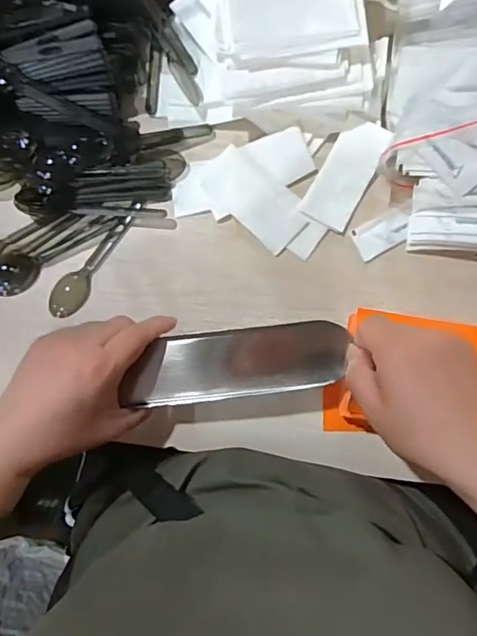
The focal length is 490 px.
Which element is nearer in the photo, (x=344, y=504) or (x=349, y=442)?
(x=344, y=504)

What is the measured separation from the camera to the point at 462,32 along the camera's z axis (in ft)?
1.19

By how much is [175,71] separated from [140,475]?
347 millimetres

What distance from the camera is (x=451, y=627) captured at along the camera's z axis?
24.6 cm

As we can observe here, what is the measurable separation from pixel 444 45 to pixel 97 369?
13.81 inches

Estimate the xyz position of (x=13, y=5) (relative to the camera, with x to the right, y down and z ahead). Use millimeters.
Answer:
(-178, -246, 389)

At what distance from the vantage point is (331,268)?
1.415 feet

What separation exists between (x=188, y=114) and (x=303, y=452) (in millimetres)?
309

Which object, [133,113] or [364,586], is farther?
[133,113]

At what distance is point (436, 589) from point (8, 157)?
17.42 inches

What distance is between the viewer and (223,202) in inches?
17.03

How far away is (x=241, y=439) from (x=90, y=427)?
0.415 feet

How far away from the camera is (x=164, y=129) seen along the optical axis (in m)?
0.43

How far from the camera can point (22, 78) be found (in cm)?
38.6

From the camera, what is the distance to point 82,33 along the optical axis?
1.264ft

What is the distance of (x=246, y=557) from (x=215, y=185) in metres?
0.30

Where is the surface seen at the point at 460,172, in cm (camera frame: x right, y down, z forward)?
(18.1, -11.9, 40.2)

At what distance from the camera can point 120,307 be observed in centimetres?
43.5

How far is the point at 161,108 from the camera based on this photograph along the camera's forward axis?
43.9 cm

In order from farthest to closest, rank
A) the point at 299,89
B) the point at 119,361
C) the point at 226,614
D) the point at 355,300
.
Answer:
1. the point at 355,300
2. the point at 299,89
3. the point at 119,361
4. the point at 226,614

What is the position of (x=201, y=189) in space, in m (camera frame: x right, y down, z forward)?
(-0.033, -0.113, 0.433)

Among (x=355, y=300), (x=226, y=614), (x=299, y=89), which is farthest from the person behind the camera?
(x=355, y=300)

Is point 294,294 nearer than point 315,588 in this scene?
No
